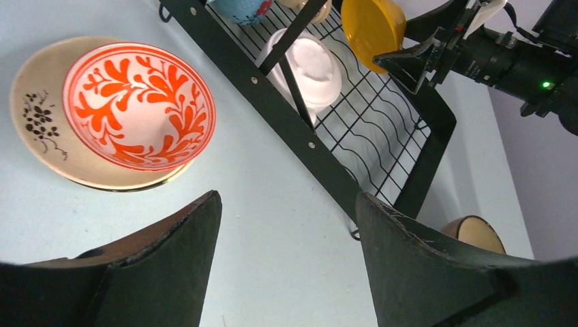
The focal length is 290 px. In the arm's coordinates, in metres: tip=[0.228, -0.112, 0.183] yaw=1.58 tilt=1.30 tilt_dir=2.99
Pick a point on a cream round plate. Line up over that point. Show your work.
Cream round plate: at (51, 139)
Going straight down, the gripper lands at: (200, 238)
Offset right in the image ≈ -0.135 m
Offset up in the image ≈ 0.070 m
Image right, in the arm's axes = (cos(yaw), sin(yaw)) = (cos(1.58), sin(1.58)) = (-0.009, 1.000)
Image up, in the arm's axes = (-sin(yaw), cos(yaw)) = (-1.000, -0.009)
Move = offset right × image right + offset up × image up = -0.135 × (-0.009, 1.000) + 0.070 × (-1.000, -0.009) = (-0.069, -0.136) m
Goal = tip + move = (0.228, -0.112) + (-0.069, -0.136) = (0.159, -0.248) m
Length of the move = √((-0.069)² + (-0.136)²) = 0.153 m
Lined up to begin with (within 0.02 m)? 0.153 ≥ 0.02, so no
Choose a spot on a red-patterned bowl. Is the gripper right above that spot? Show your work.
Red-patterned bowl: at (137, 99)
Going straight down, the gripper lands at: (200, 238)
Offset right in the image ≈ -0.080 m
Offset up in the image ≈ 0.122 m
Image right, in the arm's axes = (cos(yaw), sin(yaw)) = (cos(1.58), sin(1.58)) = (-0.009, 1.000)
Image up, in the arm's axes = (-sin(yaw), cos(yaw)) = (-1.000, -0.009)
Move = offset right × image right + offset up × image up = -0.080 × (-0.009, 1.000) + 0.122 × (-1.000, -0.009) = (-0.121, -0.081) m
Goal = tip + move = (0.228, -0.112) + (-0.121, -0.081) = (0.107, -0.193) m
Length of the move = √((-0.121)² + (-0.081)²) = 0.146 m
Lined up (within 0.02 m)? 0.146 ≥ 0.02, so no
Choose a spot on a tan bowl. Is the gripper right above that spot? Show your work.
Tan bowl: at (470, 229)
Going straight down, the gripper lands at: (200, 238)
Offset right in the image ≈ 0.395 m
Offset up in the image ≈ 0.031 m
Image right, in the arm's axes = (cos(yaw), sin(yaw)) = (cos(1.58), sin(1.58)) = (-0.009, 1.000)
Image up, in the arm's axes = (-sin(yaw), cos(yaw)) = (-1.000, -0.009)
Move = offset right × image right + offset up × image up = 0.395 × (-0.009, 1.000) + 0.031 × (-1.000, -0.009) = (-0.035, 0.395) m
Goal = tip + move = (0.228, -0.112) + (-0.035, 0.395) = (0.193, 0.283) m
Length of the move = √((-0.035)² + 0.395²) = 0.397 m
Lined up (within 0.02 m)? 0.397 ≥ 0.02, so no
